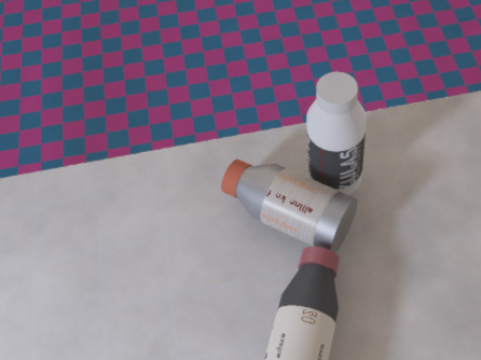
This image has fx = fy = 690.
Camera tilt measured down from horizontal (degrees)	57 degrees
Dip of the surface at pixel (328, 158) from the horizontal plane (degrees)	90 degrees
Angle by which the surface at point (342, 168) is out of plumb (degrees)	0 degrees
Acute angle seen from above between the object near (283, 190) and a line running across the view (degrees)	31 degrees
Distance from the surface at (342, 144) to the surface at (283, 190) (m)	0.06 metres
